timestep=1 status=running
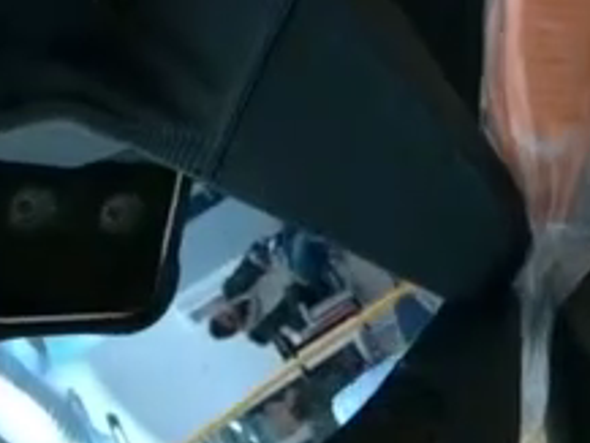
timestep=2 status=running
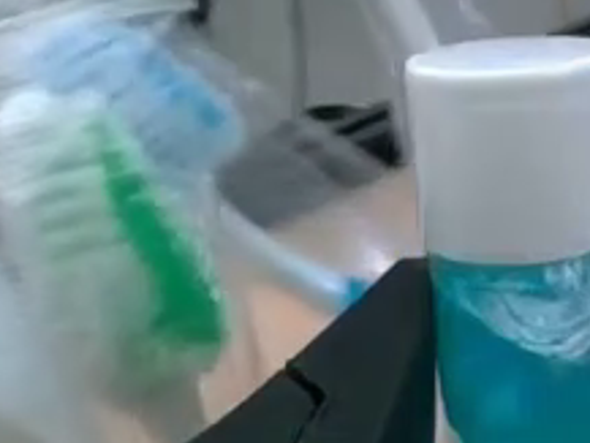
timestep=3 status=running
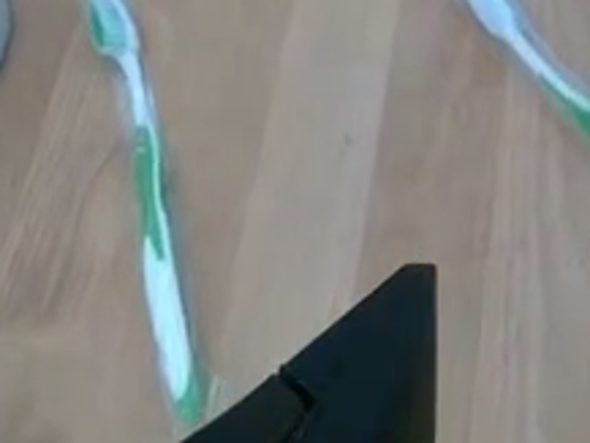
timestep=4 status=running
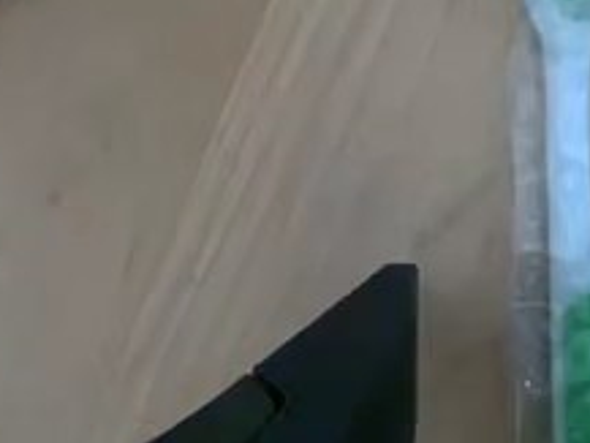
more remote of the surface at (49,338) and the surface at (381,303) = surface at (49,338)
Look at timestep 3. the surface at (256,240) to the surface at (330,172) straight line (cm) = 3.8
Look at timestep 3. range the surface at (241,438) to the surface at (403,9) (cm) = 31.5
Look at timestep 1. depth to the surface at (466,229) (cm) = 9.3
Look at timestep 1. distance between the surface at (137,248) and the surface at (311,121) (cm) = 9.5
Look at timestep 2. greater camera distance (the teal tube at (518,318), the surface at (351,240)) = surface at (351,240)
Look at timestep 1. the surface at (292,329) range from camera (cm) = 516.2
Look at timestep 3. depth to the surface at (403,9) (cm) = 36.0
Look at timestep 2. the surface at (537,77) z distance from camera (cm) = 8.3
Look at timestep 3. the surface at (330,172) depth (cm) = 34.4
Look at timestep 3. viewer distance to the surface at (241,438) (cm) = 6.7
